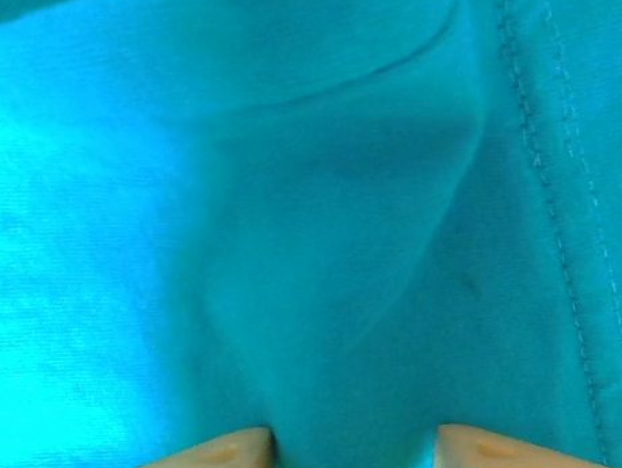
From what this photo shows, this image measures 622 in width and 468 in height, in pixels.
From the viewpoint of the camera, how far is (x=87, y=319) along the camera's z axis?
0.09 meters

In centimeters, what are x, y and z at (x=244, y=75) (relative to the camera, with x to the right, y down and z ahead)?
(-0.9, -2.3, 7.7)

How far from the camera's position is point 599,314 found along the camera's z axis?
81 millimetres

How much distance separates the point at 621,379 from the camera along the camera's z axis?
0.272ft

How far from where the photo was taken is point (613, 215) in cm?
7.8

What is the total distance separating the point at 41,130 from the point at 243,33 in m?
0.03

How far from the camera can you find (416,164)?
8.0 centimetres

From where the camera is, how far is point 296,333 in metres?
0.08

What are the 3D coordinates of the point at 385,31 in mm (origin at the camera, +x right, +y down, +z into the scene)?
(11, -28, 75)

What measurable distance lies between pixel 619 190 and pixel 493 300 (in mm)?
25

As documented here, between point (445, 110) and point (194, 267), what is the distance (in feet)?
0.15

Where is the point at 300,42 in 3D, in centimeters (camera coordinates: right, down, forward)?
(-0.1, -2.7, 7.6)

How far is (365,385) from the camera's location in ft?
0.28

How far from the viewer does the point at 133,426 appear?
91mm

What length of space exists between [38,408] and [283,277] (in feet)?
0.16

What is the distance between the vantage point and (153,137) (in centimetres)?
8.1

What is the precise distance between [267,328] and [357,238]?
0.02 m

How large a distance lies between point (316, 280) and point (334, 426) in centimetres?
2.6
